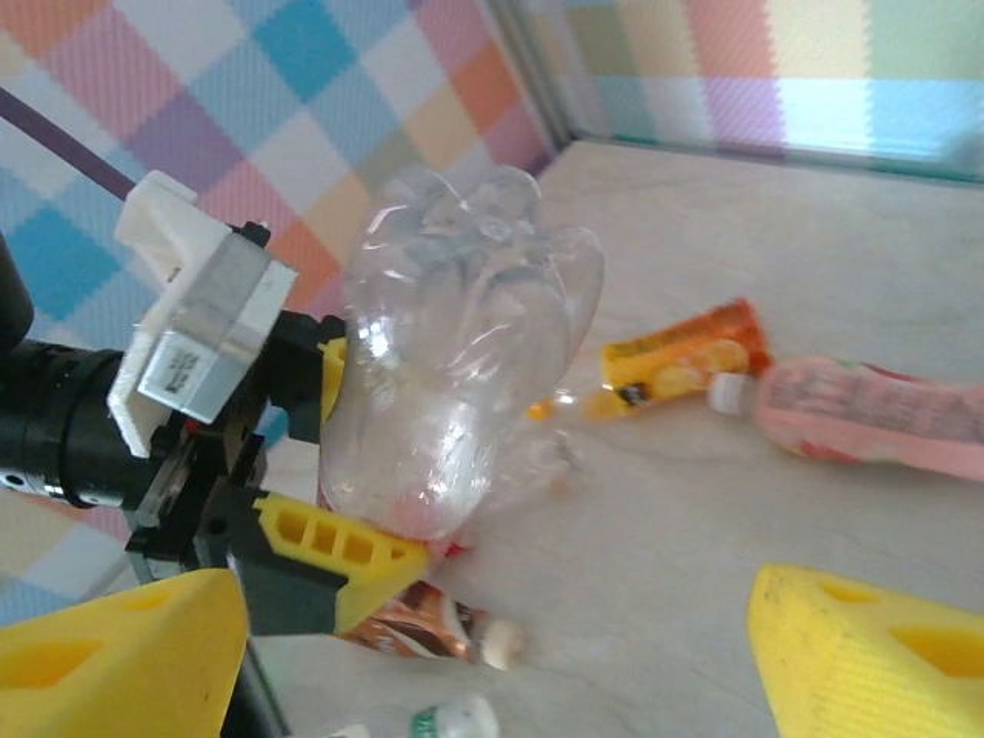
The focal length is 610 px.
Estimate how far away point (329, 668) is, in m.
0.509
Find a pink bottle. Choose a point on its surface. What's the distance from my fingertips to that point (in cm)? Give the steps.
Where the fingertips would meet: pixel (494, 599), depth: about 9.3 cm
Pink bottle: pixel (824, 408), depth: about 38.0 cm
Forward = object depth - fingertip depth = 38.0 - 9.3 = 28.7 cm
Right of the fingertips: about 21.4 cm
Down from the fingertips: about -1.2 cm
Total distance = sqrt(forward^2 + right^2 + down^2) = sqrt(28.7^2 + 21.4^2 + (-1.2)^2) = 35.8 cm
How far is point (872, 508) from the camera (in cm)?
38.9
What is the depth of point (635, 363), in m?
0.478
